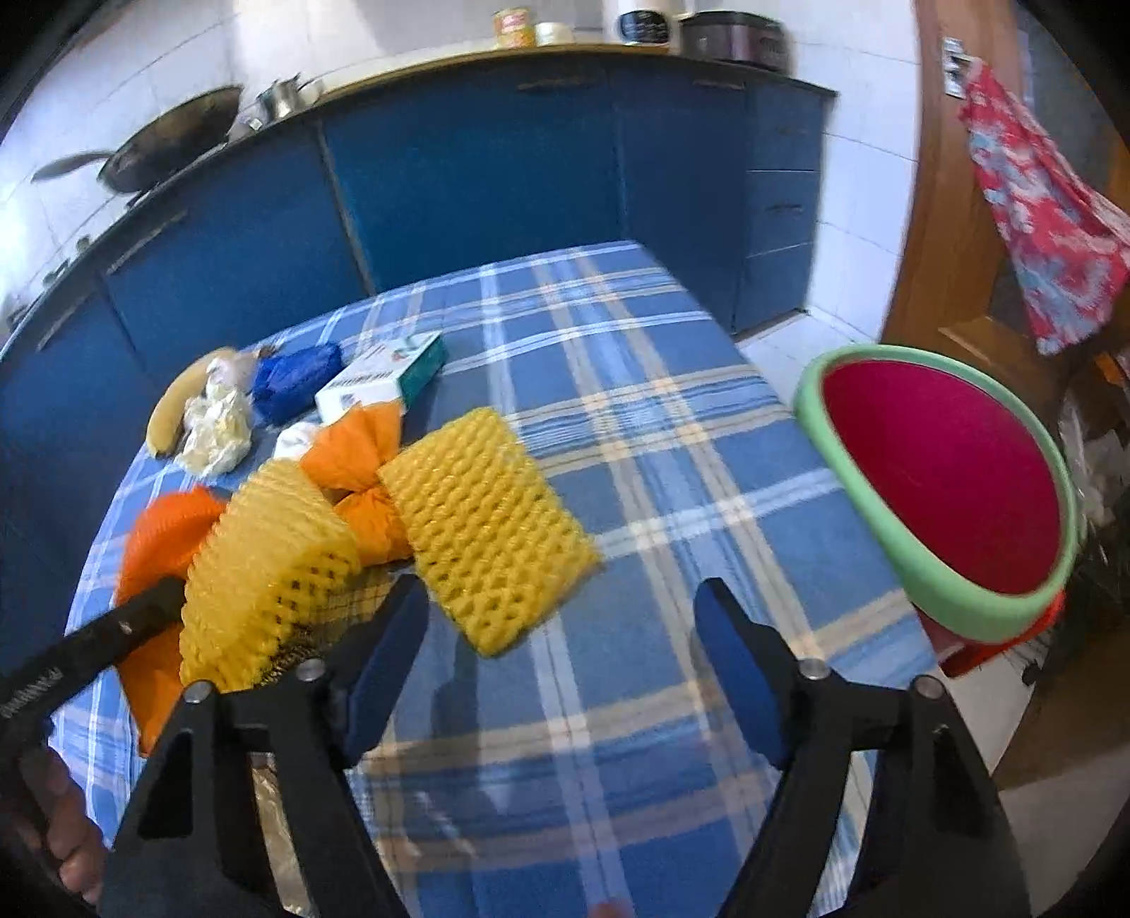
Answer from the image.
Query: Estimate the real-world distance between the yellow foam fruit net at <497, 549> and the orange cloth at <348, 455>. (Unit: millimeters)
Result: 78
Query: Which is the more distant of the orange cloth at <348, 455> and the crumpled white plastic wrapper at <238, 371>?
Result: crumpled white plastic wrapper
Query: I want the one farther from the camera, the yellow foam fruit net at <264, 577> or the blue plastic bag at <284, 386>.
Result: blue plastic bag
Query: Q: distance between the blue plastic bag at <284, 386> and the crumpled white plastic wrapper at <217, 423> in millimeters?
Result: 54
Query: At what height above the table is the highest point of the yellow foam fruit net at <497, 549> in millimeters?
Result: 37
